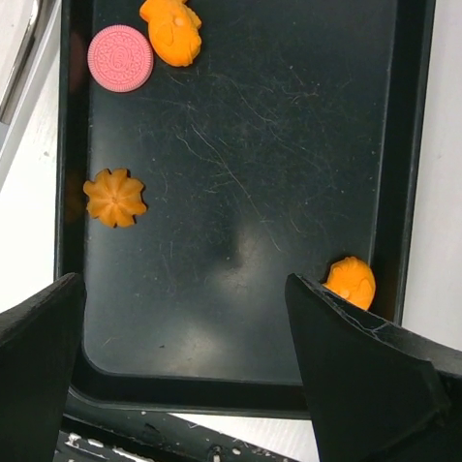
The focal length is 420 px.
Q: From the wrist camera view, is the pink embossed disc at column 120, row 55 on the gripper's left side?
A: yes
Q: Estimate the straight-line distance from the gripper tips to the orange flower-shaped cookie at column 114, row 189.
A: It measures 0.158 m.
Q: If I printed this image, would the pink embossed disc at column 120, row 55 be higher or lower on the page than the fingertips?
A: In the image, the pink embossed disc at column 120, row 55 appears higher than the fingertips.
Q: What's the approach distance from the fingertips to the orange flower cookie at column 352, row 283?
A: 0.076 m ahead.
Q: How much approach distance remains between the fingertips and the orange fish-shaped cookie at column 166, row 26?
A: 0.199 m in the pointing direction.
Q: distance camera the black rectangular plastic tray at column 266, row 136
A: Approximately 0.299 m.
